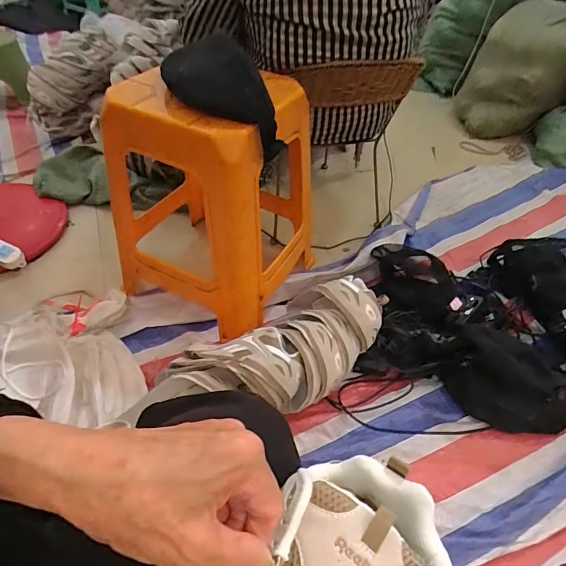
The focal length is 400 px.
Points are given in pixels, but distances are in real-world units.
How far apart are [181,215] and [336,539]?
111.3 centimetres

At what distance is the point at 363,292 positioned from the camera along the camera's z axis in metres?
0.82

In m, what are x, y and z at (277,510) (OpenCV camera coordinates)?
(-0.003, 0.131, 0.233)

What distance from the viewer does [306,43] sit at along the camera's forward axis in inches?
33.54

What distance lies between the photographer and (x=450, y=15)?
6.038ft

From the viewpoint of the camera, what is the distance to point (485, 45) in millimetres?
1733

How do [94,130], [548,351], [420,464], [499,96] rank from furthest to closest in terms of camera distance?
1. [499,96]
2. [94,130]
3. [548,351]
4. [420,464]

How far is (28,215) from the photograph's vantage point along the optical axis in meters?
1.13

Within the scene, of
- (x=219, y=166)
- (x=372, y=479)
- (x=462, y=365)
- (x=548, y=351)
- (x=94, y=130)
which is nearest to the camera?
(x=372, y=479)

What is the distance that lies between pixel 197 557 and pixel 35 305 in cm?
92.8

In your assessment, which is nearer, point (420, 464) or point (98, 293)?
point (420, 464)

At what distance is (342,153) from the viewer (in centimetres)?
149.9

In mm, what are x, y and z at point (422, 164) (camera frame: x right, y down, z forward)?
(549, -463, 1581)

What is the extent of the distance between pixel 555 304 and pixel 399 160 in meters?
0.79

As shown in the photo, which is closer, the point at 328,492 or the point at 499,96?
the point at 328,492

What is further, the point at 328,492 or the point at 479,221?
the point at 479,221

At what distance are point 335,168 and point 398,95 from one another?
1.623 feet

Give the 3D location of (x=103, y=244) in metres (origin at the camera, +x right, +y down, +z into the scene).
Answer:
(-0.476, -0.101, 1.087)

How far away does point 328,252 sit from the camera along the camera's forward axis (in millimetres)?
1175

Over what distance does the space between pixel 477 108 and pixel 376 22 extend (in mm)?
1071

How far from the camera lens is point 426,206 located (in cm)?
130.5

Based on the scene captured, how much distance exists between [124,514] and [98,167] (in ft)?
3.91

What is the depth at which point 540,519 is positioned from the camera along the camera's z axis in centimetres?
67.3
